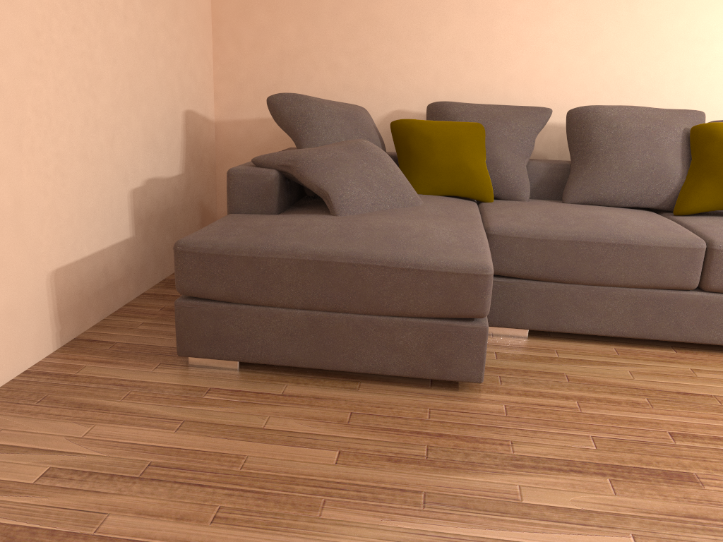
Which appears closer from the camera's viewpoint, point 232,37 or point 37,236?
point 37,236

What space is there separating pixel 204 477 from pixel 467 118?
2.69m

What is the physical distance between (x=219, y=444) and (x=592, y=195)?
250 centimetres

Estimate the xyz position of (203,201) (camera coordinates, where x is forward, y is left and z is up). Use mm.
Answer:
(4338, 1093, 482)

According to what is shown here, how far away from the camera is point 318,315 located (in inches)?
97.3

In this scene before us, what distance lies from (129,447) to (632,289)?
7.41ft

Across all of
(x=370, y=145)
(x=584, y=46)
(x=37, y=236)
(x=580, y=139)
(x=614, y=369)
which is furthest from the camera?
(x=584, y=46)

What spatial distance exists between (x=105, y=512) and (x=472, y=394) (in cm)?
139

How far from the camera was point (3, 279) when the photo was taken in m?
2.39

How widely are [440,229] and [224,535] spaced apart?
154 centimetres

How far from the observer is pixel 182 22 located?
380cm

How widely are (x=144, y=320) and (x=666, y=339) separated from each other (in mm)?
2536

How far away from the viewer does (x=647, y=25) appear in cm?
391

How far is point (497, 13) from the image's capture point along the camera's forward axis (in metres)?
4.00

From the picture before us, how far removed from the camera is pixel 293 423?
7.29 feet

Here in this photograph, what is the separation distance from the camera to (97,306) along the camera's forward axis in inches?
121

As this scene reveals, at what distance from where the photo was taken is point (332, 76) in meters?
4.25

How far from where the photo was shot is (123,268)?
10.8 ft

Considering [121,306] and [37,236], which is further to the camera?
[121,306]

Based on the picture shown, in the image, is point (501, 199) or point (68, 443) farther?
point (501, 199)

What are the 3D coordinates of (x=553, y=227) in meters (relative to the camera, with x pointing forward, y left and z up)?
(2.94, -0.90, 0.20)

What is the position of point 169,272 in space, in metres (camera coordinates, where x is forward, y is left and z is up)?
(3.86, 1.19, -0.01)

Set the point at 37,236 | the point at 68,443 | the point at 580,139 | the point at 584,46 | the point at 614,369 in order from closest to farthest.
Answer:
1. the point at 68,443
2. the point at 37,236
3. the point at 614,369
4. the point at 580,139
5. the point at 584,46
